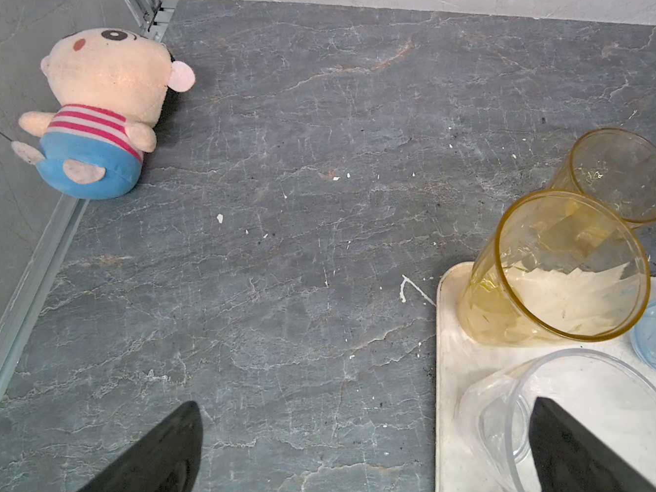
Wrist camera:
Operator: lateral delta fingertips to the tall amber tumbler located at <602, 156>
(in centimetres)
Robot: right: 20.9 centimetres
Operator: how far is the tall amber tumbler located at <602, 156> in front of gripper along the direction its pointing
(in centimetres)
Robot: about 22.4 centimetres
